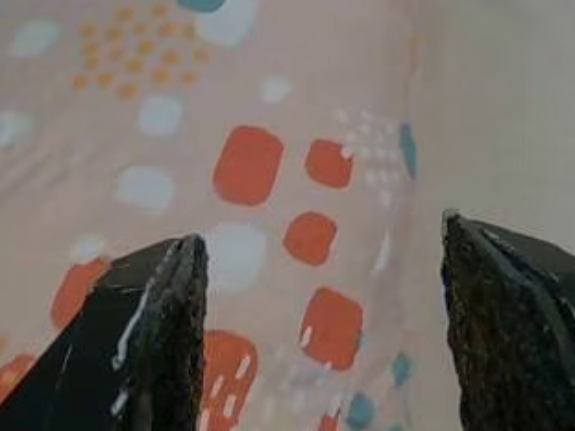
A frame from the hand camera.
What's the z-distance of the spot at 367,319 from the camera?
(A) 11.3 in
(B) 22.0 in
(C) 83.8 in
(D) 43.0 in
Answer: (A)
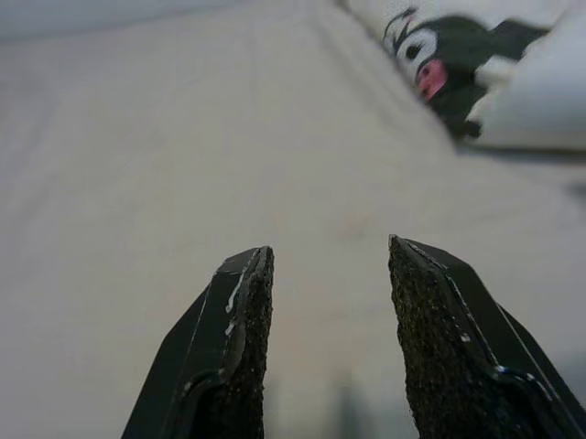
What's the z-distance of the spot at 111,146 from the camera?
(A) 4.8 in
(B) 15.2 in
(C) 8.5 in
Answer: (B)
